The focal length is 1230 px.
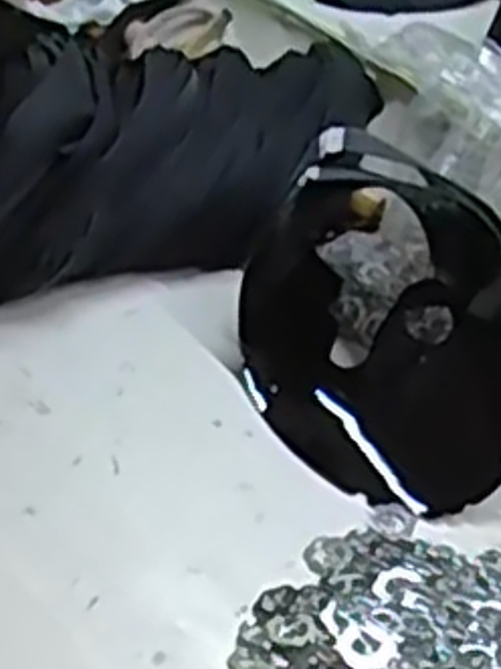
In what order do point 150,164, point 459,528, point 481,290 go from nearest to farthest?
point 459,528, point 481,290, point 150,164

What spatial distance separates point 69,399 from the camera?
0.747 meters

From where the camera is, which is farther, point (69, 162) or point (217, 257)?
point (217, 257)

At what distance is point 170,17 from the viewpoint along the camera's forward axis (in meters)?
1.173

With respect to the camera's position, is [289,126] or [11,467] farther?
[289,126]

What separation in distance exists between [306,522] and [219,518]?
0.160ft

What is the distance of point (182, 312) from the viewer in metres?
0.828

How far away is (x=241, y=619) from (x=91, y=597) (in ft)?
0.258

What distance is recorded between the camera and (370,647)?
595 millimetres

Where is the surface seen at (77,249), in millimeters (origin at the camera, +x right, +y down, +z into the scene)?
(-116, -56, 827)

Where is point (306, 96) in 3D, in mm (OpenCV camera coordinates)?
(40, -175, 941)

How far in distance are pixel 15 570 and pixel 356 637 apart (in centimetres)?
18.2

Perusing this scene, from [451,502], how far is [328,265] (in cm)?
22.2

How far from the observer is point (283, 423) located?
762 millimetres

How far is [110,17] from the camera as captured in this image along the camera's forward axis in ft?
3.970

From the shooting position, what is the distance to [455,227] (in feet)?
2.673

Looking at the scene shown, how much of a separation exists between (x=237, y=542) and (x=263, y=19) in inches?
23.67

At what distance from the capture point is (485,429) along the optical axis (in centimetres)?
72.5

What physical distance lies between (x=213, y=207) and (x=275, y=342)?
0.130 metres

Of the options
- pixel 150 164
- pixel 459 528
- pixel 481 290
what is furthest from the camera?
pixel 150 164

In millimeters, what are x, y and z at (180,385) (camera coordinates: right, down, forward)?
(-44, 32, 769)

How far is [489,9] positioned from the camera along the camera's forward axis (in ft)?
3.462

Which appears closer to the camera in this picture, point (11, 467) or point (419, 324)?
point (11, 467)
